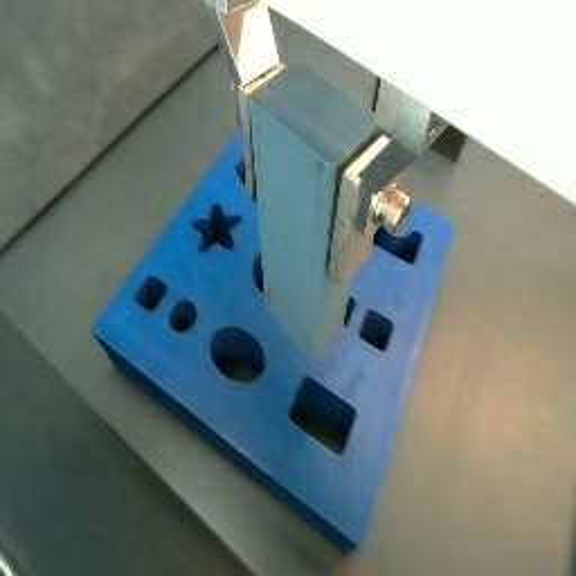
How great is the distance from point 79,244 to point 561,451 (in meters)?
0.475

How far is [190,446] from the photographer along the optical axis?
0.285 m

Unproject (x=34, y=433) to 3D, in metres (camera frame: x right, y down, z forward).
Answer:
(-0.194, 0.085, 0.275)

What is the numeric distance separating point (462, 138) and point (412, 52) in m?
0.402

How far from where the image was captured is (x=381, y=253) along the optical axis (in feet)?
1.015

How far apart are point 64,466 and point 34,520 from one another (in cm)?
3.0

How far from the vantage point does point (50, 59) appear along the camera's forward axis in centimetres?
39.5

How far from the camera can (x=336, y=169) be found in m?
0.112

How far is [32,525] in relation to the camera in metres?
0.247

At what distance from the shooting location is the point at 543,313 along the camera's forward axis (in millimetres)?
344

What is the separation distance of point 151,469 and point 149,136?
1.039 ft

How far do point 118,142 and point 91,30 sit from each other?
101 mm

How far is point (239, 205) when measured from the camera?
331mm

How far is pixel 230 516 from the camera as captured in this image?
0.263 metres

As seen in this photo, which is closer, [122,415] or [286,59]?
[122,415]

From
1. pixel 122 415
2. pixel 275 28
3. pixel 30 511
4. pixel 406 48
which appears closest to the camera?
pixel 406 48

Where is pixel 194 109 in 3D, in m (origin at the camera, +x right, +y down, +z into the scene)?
(-0.118, -0.185, 0.477)

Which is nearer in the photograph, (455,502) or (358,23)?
(358,23)

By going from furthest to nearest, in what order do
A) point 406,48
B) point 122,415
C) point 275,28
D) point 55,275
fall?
point 275,28
point 55,275
point 122,415
point 406,48

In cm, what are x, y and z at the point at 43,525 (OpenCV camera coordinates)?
(-16.8, 12.5, 24.7)

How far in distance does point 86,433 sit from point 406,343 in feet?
0.843

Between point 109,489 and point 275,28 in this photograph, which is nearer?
point 109,489

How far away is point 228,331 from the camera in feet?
0.923
